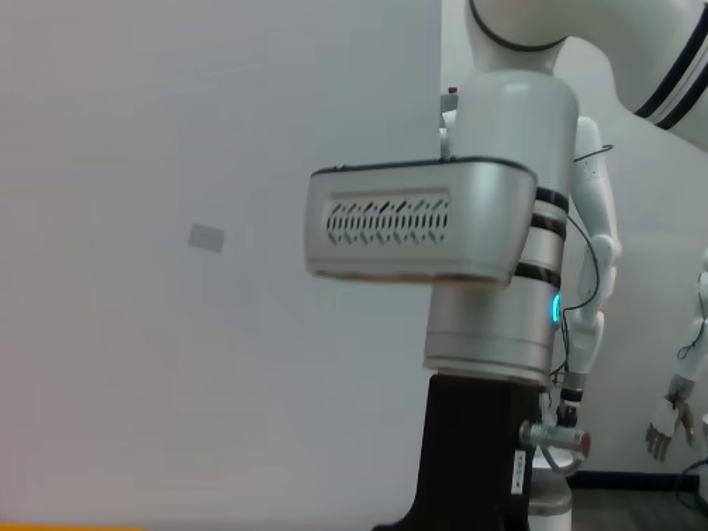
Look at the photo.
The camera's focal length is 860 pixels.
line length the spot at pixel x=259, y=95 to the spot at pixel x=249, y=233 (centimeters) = 11.7
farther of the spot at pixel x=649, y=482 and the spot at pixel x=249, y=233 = spot at pixel x=649, y=482
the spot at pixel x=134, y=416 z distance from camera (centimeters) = 76.5
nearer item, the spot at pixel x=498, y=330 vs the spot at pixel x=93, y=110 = spot at pixel x=498, y=330
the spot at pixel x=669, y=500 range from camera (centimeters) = 281.3
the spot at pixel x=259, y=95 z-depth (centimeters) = 72.1
